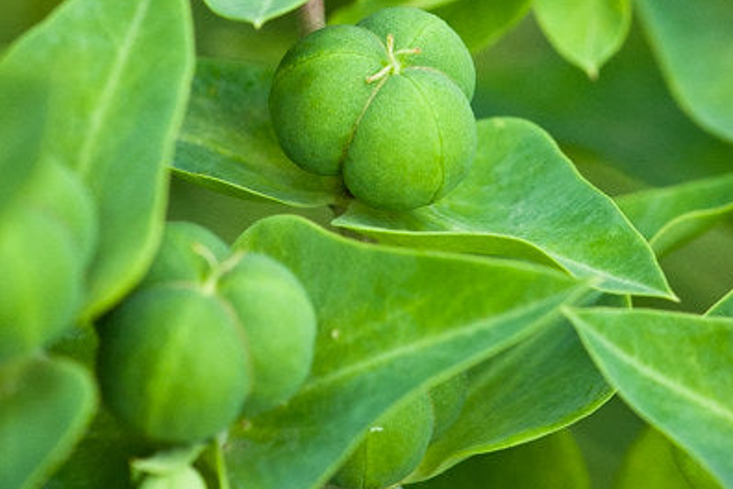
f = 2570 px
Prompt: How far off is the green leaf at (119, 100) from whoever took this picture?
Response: 16.4 cm, roughly.

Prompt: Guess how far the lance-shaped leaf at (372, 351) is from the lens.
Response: Roughly 16.8 cm.

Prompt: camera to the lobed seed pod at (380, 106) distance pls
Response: Approximately 17.6 cm.

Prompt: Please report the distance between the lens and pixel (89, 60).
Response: I'd estimate 16.6 cm.

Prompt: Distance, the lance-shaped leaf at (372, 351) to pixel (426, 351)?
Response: They're about 0.5 cm apart.

